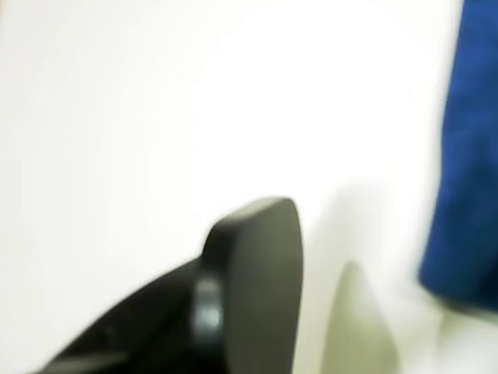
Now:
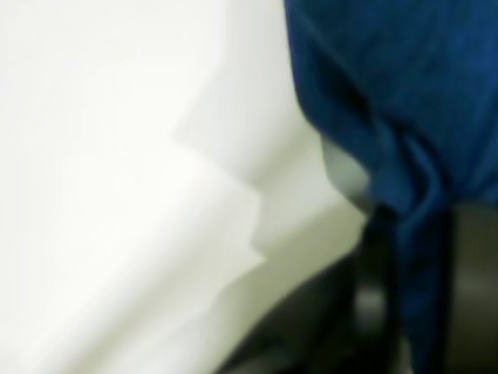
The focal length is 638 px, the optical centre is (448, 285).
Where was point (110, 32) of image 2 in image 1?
out of view
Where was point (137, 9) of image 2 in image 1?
out of view
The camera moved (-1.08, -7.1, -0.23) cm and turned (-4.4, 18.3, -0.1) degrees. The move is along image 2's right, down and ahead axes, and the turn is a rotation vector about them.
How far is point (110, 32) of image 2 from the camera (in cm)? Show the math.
Same point in image 1: out of view, so can't triangulate
Estimated depth ≈ 11.7 cm
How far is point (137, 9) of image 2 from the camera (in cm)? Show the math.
Same point in image 1: out of view, so can't triangulate
Estimated depth ≈ 11.8 cm
